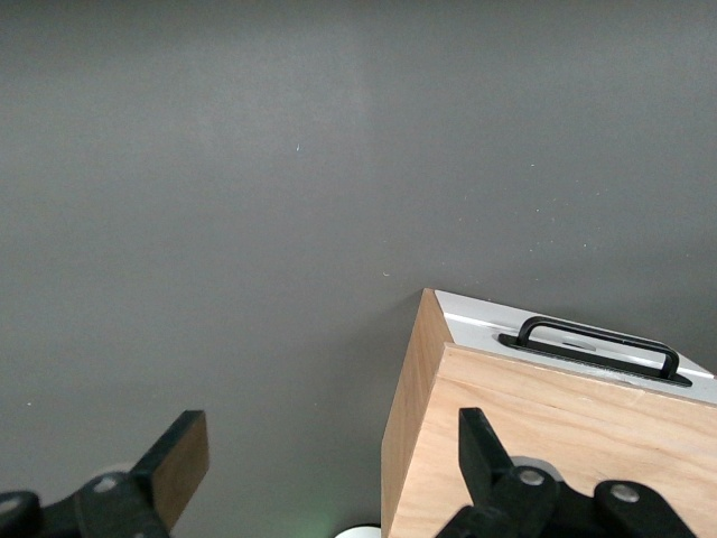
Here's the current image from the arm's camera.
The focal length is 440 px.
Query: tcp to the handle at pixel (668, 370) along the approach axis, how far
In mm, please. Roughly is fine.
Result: approximately 282mm
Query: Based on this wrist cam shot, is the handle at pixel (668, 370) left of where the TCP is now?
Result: no
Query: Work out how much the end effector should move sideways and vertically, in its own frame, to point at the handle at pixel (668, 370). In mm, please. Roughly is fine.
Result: 330mm to the right, 64mm down
